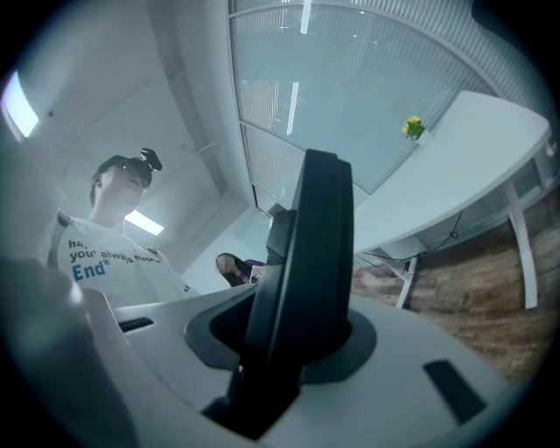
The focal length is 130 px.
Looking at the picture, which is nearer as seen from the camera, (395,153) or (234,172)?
(395,153)

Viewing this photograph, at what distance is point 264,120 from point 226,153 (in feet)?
3.98

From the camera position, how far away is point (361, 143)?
70.7cm

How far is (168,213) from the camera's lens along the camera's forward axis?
2131mm

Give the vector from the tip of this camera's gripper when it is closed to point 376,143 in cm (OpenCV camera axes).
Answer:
(60.8, -54.0, 54.1)

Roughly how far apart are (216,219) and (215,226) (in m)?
0.17

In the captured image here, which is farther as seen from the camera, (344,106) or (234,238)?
(234,238)

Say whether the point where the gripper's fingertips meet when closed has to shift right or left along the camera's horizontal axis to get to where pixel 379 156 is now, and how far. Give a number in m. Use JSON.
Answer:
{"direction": "right", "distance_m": 0.650}

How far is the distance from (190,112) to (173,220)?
207.2 cm

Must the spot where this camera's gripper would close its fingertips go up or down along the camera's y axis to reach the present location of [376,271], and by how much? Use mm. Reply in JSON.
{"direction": "down", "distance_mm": 554}

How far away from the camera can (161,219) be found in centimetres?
205.1

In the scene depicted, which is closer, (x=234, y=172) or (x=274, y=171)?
(x=274, y=171)

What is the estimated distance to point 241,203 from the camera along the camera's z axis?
3.02 meters

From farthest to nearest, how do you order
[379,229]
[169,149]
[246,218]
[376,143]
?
[246,218] > [169,149] > [376,143] > [379,229]

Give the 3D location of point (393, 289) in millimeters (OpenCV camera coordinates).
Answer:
(1037, 619, 918)

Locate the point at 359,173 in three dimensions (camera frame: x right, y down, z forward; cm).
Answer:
(59.3, -36.3, 87.8)

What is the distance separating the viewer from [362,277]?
1.55m

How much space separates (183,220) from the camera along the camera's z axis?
2.58 m

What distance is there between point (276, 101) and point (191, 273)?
3.11 meters

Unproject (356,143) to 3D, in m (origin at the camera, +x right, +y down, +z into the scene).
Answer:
(0.504, -0.523, 0.729)

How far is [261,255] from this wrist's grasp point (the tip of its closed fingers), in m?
2.56

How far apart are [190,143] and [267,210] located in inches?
76.76

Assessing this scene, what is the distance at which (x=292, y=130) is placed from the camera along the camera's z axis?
37.56 inches

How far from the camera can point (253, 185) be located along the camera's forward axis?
2.24 meters

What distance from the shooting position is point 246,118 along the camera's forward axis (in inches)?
44.45

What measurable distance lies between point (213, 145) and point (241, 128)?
1.09 metres

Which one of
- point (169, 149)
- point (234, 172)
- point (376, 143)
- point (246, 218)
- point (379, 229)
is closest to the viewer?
point (379, 229)
